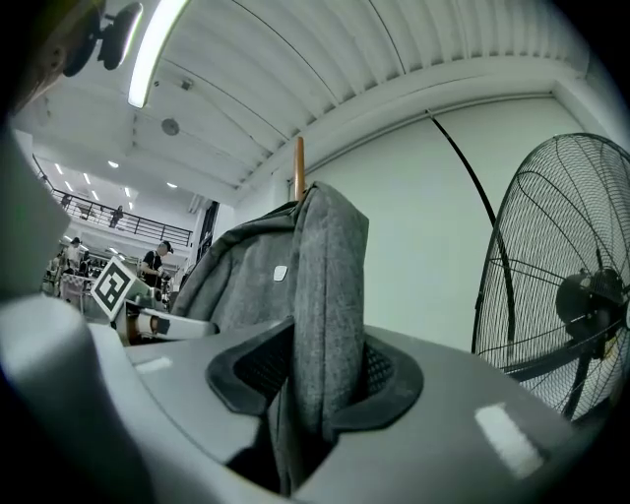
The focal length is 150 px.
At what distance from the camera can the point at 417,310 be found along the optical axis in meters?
0.752

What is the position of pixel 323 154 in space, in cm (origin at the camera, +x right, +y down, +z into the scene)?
(7.5, -104.3, 145.9)

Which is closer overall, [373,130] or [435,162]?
[435,162]

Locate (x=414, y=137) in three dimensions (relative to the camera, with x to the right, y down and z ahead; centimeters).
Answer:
(82.4, -94.2, 93.4)

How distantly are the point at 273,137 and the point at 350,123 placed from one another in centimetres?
93.2

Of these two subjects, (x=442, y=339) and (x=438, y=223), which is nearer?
(x=442, y=339)

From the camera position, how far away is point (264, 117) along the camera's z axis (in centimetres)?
124.0

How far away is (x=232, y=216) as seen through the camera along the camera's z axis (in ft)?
7.861

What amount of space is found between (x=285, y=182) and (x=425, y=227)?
1666 mm

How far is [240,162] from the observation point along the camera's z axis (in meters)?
1.803

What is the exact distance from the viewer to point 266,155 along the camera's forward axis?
5.722 feet

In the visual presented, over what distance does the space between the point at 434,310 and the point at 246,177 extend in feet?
8.913

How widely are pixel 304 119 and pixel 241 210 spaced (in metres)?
1.590

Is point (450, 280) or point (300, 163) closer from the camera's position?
point (300, 163)

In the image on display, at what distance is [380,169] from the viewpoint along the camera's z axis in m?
1.097

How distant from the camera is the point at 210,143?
140.2 cm

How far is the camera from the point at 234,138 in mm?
1423

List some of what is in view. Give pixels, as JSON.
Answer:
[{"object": "fabric", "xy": [324, 324]}]
